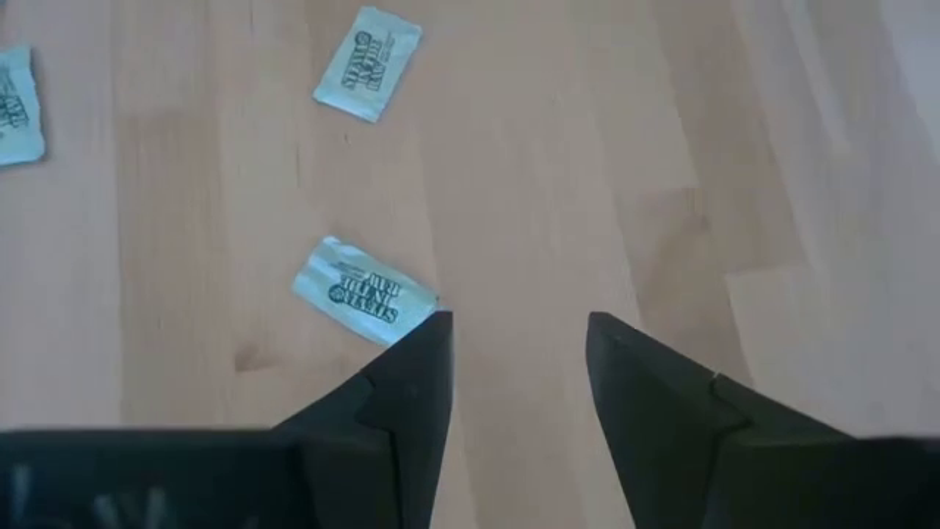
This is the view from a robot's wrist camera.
forward distance from the jaw tips along the gripper's pointing direction to the packet @ column 364, row 291 (cm) = 10.6
sideways move to the packet @ column 364, row 291 (cm; count left as positive) = +5.9
